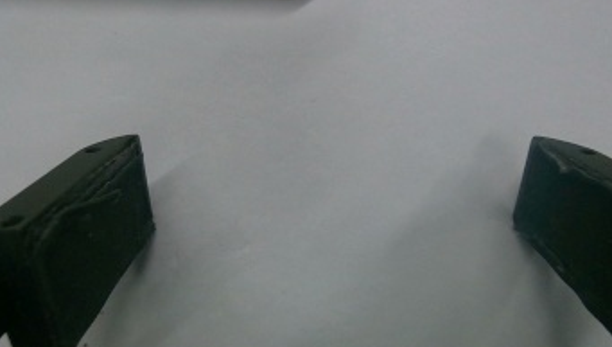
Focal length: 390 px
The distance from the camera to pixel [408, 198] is 98 mm.
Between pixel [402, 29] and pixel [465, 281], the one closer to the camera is pixel [465, 281].
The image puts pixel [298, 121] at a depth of 106 mm.
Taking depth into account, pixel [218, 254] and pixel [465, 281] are 58 mm apart.
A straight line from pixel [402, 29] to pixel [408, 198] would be 55 mm long.
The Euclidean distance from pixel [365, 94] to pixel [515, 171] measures 45 mm.
